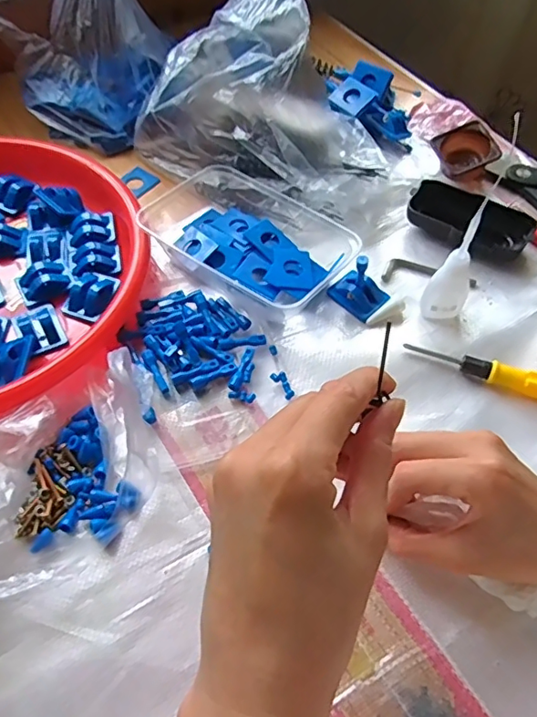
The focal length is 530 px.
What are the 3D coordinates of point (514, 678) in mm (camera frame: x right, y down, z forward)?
(140, 182, 298)

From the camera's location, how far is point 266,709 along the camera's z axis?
6.84 inches

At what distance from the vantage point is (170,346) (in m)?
0.415

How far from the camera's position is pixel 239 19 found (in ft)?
1.547

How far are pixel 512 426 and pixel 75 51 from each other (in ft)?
1.728

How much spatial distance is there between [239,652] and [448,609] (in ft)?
0.618

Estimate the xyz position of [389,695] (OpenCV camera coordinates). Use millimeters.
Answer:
(67, 187, 290)

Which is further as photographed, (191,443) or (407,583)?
(191,443)

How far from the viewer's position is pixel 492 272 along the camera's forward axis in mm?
472

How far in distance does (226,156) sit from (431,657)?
43.1cm

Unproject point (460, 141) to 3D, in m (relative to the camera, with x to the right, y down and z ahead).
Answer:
(0.196, -0.220, 0.552)

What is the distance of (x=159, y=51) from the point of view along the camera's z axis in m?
0.549

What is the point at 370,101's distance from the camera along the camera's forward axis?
56.1 cm

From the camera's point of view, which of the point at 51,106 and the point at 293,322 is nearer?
the point at 293,322

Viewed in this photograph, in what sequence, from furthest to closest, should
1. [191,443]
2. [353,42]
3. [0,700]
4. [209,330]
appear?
[353,42]
[209,330]
[191,443]
[0,700]

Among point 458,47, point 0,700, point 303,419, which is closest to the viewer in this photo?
point 303,419

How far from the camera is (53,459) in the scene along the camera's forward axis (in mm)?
359

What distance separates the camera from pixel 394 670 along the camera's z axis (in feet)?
0.975

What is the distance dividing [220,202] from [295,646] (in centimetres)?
42.5

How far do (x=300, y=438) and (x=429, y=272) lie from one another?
1.083ft

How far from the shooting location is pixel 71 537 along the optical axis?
0.339 meters

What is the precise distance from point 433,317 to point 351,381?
254 mm

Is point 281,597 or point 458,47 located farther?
point 458,47
